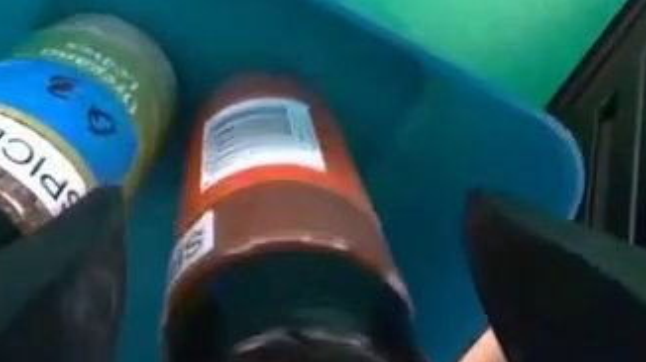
How far must the end effector travel sideways and vertically to aim directly at the red-brown label @ 272,210? Use inches. left 0.2, up 0.3
distance camera the red-brown label @ 272,210
Use inches. Just the number. 3.7
